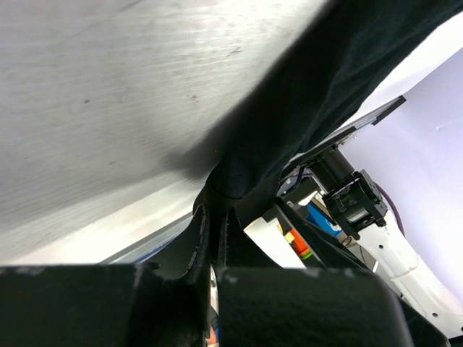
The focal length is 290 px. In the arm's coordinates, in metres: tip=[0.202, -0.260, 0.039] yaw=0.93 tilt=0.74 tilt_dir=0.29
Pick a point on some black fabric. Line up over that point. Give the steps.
Black fabric: pixel (341, 58)
Spot straight below the gripper: (190, 166)
Error right in the image ≈ 0.069 m
Error up in the image ≈ 0.055 m
Image right, in the arm's axes = (cos(yaw), sin(yaw)) = (cos(0.93), sin(0.93)) = (0.598, 0.802)
Image up, in the arm's axes = (-sin(yaw), cos(yaw)) = (-0.802, 0.598)
Move = error right × image right + error up × image up = 0.069 × (0.598, 0.802) + 0.055 × (-0.802, 0.598) = (-0.003, 0.088) m
New position = tip + move = (0.202, -0.260) + (-0.003, 0.088) = (0.199, -0.172) m
Distance to move = √((-0.003)² + 0.088²) = 0.088 m
Lined up to begin with (within 0.02 m)? 0.088 ≥ 0.02, so no
